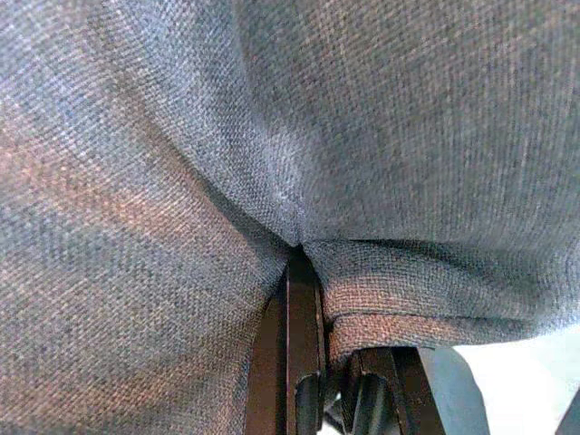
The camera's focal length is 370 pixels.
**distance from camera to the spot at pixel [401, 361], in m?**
0.068

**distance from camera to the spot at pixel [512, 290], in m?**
0.067

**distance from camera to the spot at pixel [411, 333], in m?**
0.068

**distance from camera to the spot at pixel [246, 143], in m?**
0.066

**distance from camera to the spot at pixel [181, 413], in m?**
0.075

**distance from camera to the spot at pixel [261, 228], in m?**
0.082

